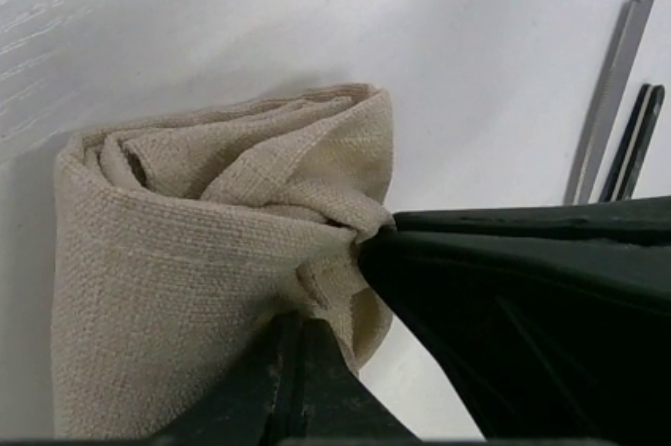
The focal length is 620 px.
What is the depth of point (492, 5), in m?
0.193
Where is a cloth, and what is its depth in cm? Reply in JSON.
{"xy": [211, 222], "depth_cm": 10.2}
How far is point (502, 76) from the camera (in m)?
0.207
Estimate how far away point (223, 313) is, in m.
0.110
